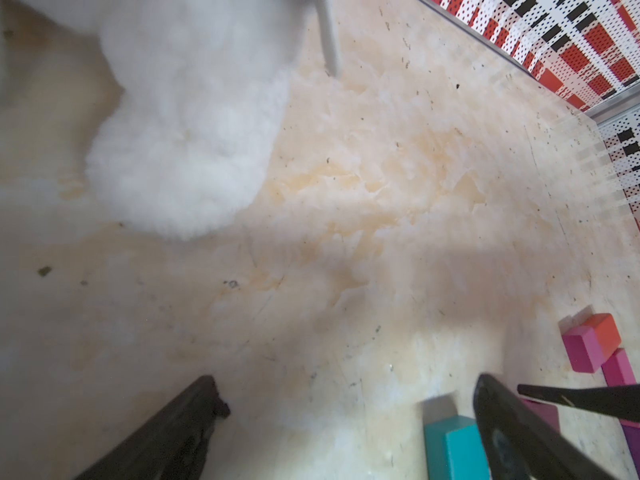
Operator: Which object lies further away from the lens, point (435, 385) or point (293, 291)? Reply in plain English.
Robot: It would be point (435, 385).
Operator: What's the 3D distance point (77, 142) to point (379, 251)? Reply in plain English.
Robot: It's about 13.9 cm.
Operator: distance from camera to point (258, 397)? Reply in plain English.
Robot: Around 11.0 cm.
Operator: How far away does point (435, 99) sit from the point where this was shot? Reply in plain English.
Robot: I'd say 23.0 cm.
